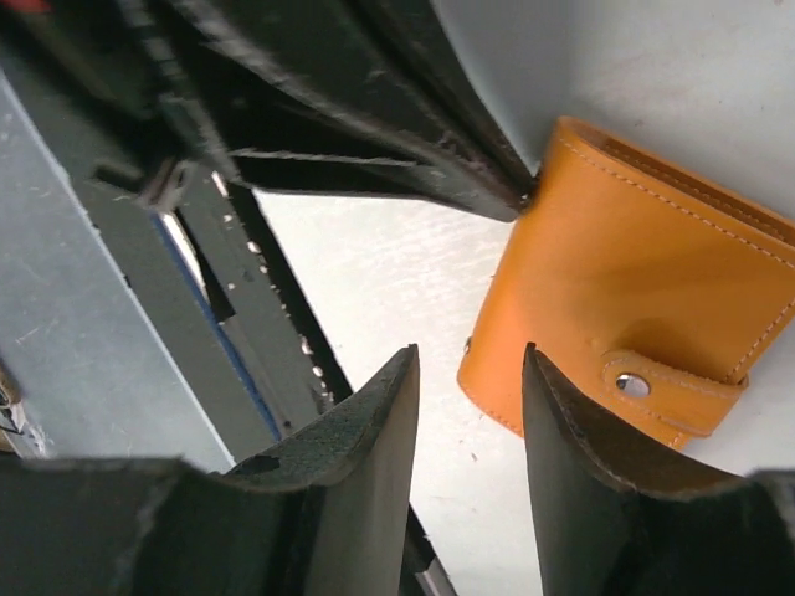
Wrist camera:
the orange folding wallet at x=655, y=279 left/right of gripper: Right
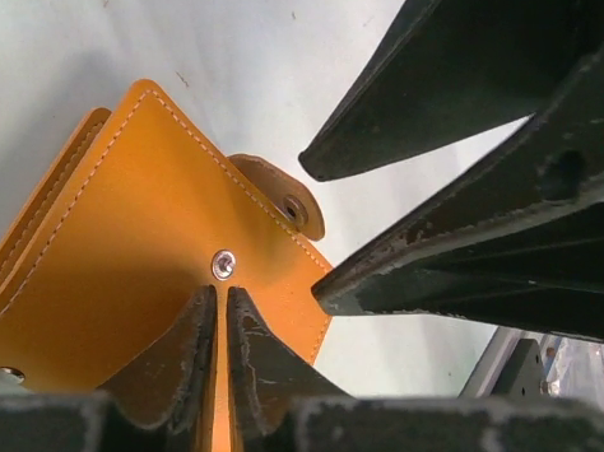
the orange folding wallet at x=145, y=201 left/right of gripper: Left
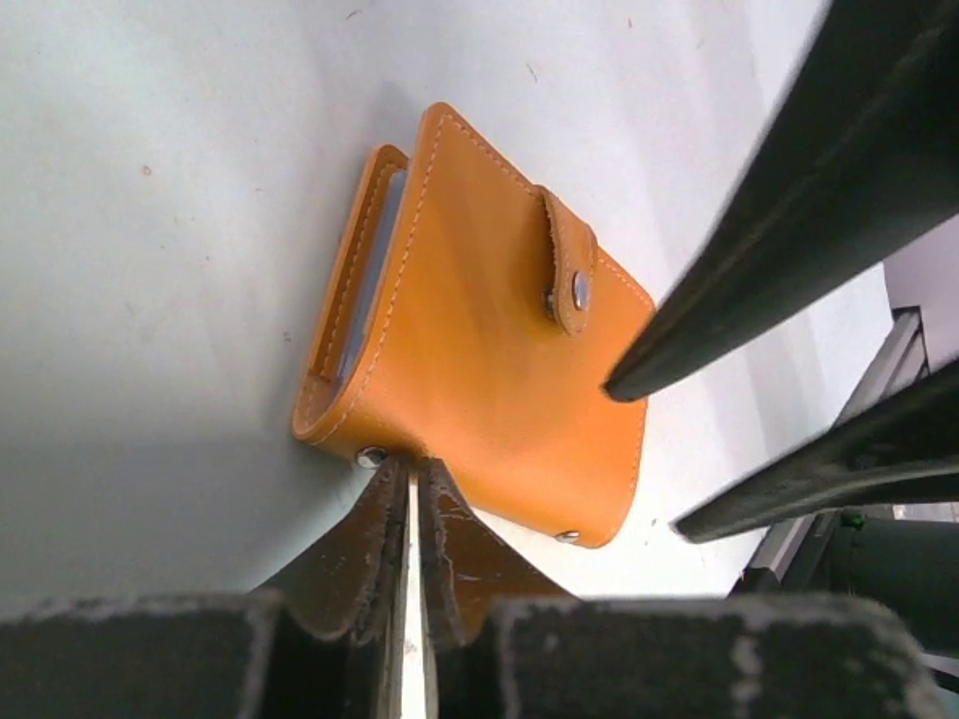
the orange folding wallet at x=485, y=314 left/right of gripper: Right
